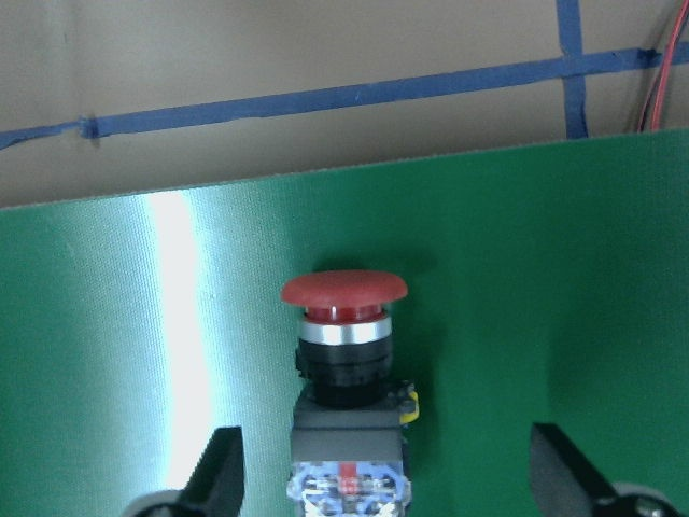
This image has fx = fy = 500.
Pixel x=115, y=35 and pixel x=223, y=399: which is further from the camera?
Pixel x=115, y=35.

Depth of pixel x=417, y=394 from the viewer? (in centimeters)
Roughly 17.5 centimetres.

How far is pixel x=311, y=131 from me, looking through this camera? (in centimeters)
Roughly 24.4 centimetres.

I want to know how far pixel x=315, y=222 is from the camera. (in centimeters)
Roughly 17.6 centimetres.

